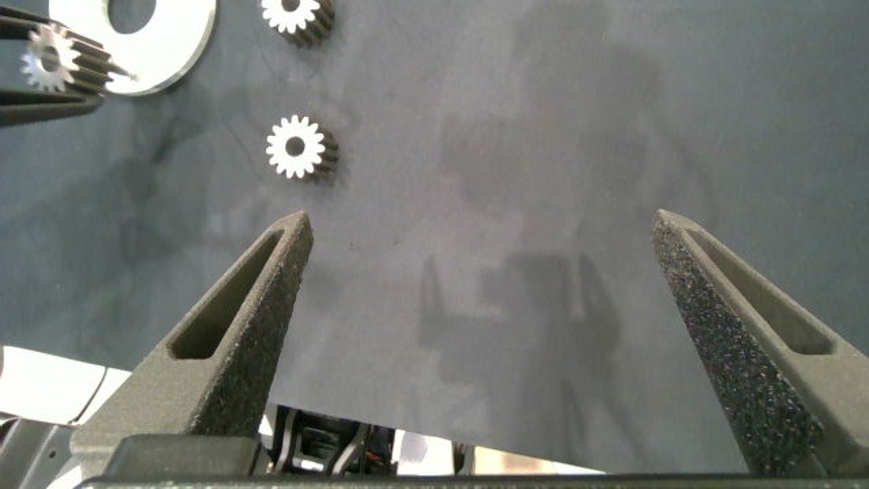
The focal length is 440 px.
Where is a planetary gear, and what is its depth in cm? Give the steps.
Pixel: (68, 61)
Edges: (53, 91), (81, 37)
Size in pixels = √((81 − 53)² + (91 − 37)²) = 61 px
Real size ≈ 3.5 cm
Depth = focal length × real size ÷ size in pixels = 440 × 3.5 ÷ 61 = 25.2 cm
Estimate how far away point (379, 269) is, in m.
0.308
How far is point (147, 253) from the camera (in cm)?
34.0
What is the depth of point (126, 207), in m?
0.343
